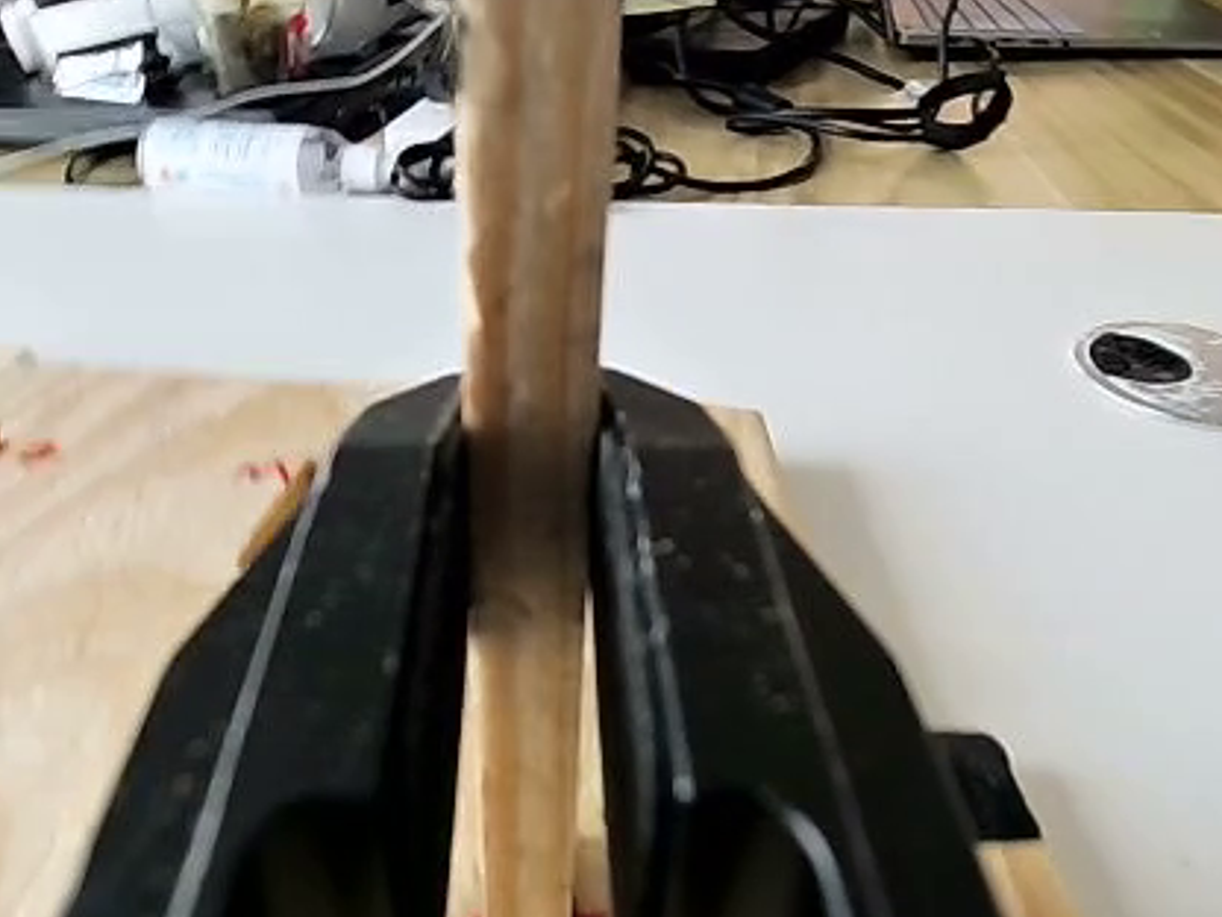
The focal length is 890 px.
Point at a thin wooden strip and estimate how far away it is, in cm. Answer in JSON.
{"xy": [541, 110], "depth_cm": 7.4}
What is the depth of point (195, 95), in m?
0.552
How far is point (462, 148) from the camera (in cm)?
7.6
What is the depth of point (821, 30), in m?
0.653
